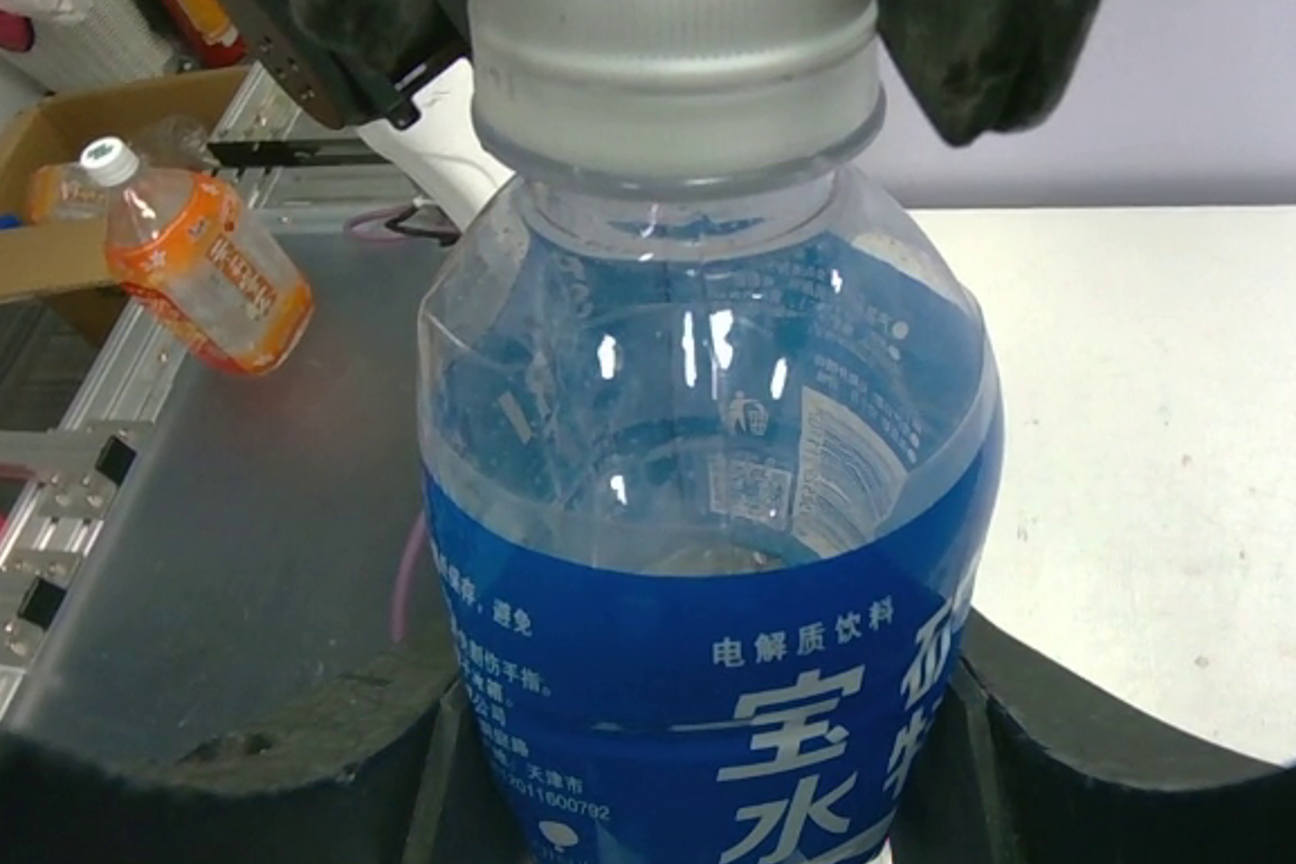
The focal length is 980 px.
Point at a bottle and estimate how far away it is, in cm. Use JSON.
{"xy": [194, 256], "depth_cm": 69.0}
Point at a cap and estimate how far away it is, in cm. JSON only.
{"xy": [670, 23], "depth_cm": 6.6}
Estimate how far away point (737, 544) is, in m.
0.075
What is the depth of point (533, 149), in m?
0.074
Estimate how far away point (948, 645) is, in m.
0.091
